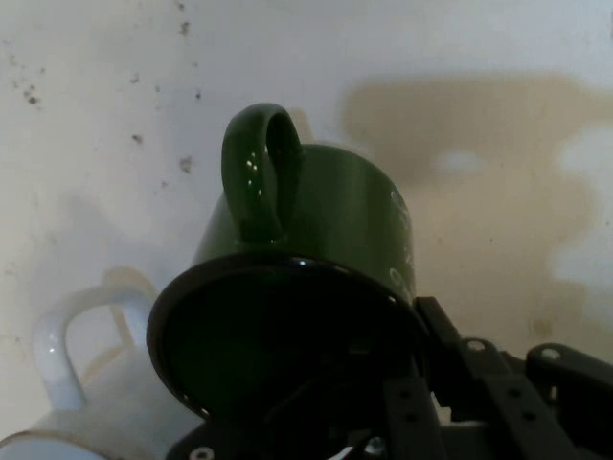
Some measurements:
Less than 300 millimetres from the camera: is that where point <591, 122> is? yes
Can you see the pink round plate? no
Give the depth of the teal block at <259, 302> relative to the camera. no teal block visible
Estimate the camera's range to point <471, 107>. 229 millimetres
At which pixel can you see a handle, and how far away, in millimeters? <257, 173>, 137 millimetres
